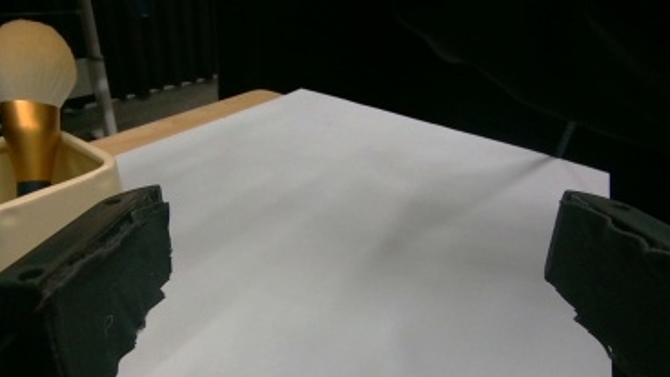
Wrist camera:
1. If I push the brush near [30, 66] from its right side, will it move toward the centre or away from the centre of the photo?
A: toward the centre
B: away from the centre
B
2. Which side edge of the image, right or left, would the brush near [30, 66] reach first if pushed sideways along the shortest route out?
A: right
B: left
B
